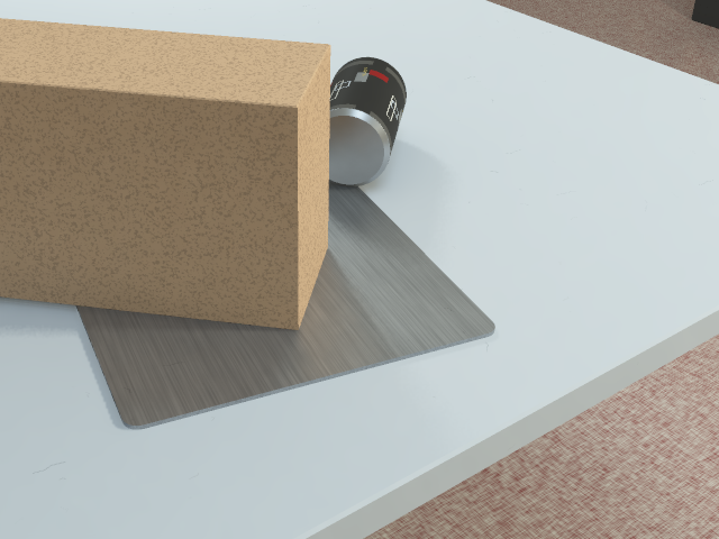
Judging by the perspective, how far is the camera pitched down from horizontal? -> 32 deg
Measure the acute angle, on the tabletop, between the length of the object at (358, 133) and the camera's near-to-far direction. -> 8 deg
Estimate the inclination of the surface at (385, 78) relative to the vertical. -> 57 deg
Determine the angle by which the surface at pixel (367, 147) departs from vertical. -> 0 deg
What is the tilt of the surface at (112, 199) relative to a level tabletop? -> 90 deg
